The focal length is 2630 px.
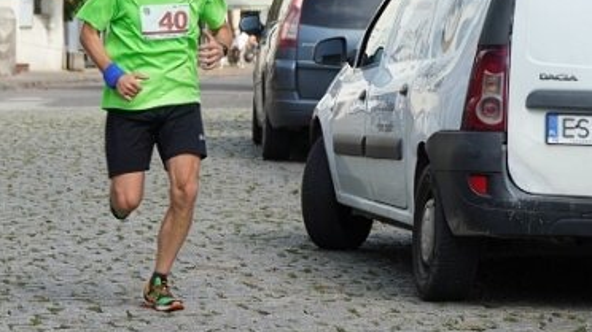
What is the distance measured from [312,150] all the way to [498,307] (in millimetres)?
2855

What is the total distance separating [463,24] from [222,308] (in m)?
1.69

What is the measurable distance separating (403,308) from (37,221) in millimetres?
4925

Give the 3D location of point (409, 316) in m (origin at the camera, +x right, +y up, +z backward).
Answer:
(0.48, -0.64, -11.20)

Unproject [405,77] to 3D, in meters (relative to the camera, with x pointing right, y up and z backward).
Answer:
(0.52, 0.43, -12.65)

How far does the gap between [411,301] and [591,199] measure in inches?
40.2

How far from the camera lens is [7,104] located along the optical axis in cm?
3782

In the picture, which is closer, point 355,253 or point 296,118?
point 355,253

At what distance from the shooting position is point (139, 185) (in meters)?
11.6

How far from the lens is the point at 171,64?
11461 millimetres

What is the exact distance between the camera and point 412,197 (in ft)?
40.3

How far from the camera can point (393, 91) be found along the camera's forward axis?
41.8 ft

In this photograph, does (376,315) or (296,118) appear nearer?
(376,315)

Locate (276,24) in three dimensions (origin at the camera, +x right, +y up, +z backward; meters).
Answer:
(-0.18, 1.25, -23.19)

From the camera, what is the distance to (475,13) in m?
11.6

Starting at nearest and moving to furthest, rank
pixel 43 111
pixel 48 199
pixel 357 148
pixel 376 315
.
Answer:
pixel 376 315 → pixel 357 148 → pixel 48 199 → pixel 43 111

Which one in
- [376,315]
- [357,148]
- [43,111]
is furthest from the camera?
[43,111]

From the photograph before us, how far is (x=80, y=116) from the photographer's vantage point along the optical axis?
106 ft

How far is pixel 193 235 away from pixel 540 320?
415 cm

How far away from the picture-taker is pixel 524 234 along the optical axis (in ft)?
37.0

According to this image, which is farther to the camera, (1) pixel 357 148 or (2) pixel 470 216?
(1) pixel 357 148

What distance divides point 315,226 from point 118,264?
4.56ft

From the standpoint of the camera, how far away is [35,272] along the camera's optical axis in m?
12.9
